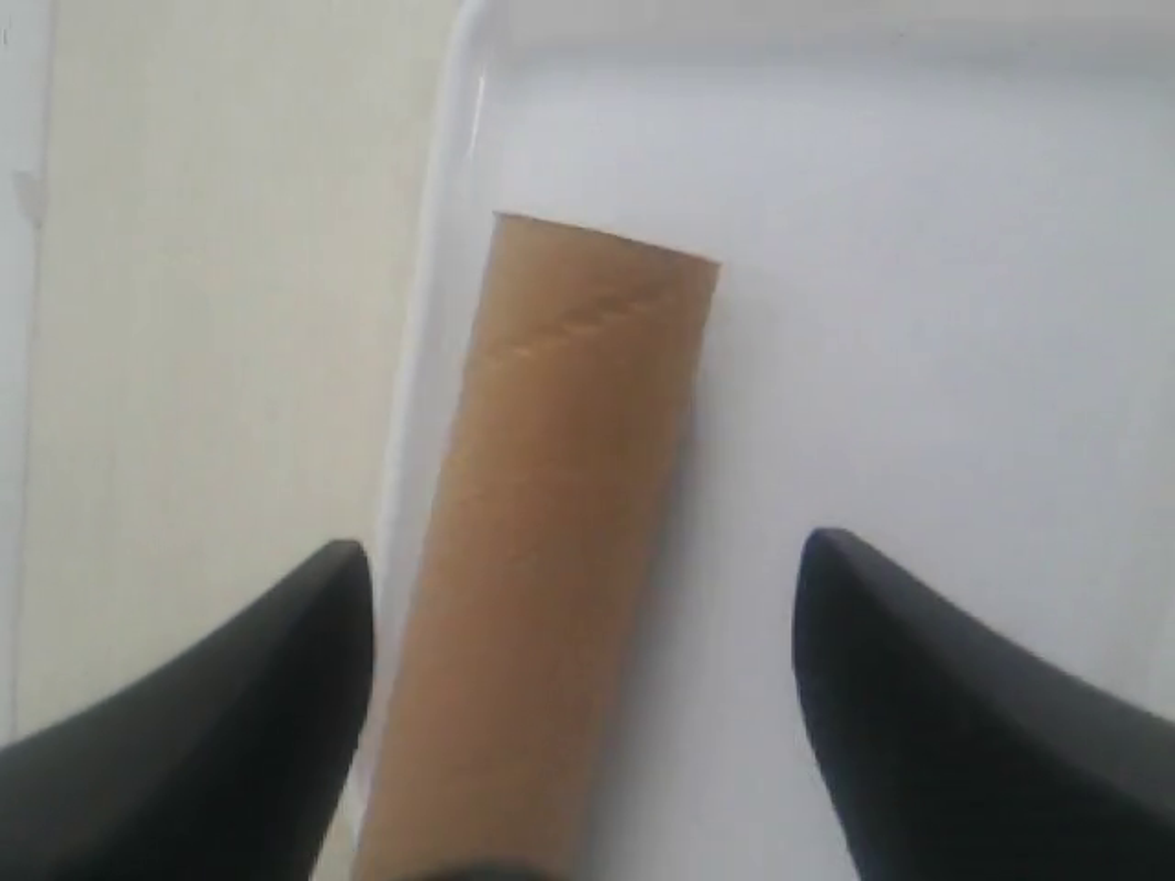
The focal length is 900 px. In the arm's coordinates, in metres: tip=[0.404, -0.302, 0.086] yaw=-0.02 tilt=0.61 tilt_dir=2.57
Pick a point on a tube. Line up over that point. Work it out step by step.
Tube: at (549, 549)
Going straight down, the gripper lands at: (814, 520)
Error right in the picture: about -0.029 m
Error up in the picture: about 0.002 m
Picture right, in the arm's axes = (cos(yaw), sin(yaw)) = (cos(-0.02), sin(-0.02)) = (1.000, -0.020)
Picture up, in the arm's axes = (-sin(yaw), cos(yaw)) = (0.020, 1.000)
Move = error right * picture right + error up * picture up = -0.029 * (1.000, -0.020) + 0.002 * (0.020, 1.000) = (-0.029, 0.003) m
New position = tip + move = (0.404, -0.302) + (-0.029, 0.003) = (0.375, -0.299) m
Length of the move = sqrt((-0.029)^2 + 0.003^2) = 0.029 m
Lined up before the move (within 0.02 m)? 0.029 >= 0.02, so no
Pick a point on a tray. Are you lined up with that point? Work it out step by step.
Tray: at (884, 278)
Going straight down, the gripper lands at: (814, 520)
Error right in the picture: about 0.014 m
Error up in the picture: about 0.054 m
Picture right, in the arm's axes = (cos(yaw), sin(yaw)) = (cos(-0.02), sin(-0.02)) = (1.000, -0.020)
Picture up, in the arm's axes = (-sin(yaw), cos(yaw)) = (0.020, 1.000)
Move = error right * picture right + error up * picture up = 0.014 * (1.000, -0.020) + 0.054 * (0.020, 1.000) = (0.015, 0.054) m
New position = tip + move = (0.404, -0.302) + (0.015, 0.054) = (0.419, -0.248) m
Length of the move = sqrt(0.015^2 + 0.054^2) = 0.056 m
Lined up (within 0.02 m)? 0.056 >= 0.02, so no
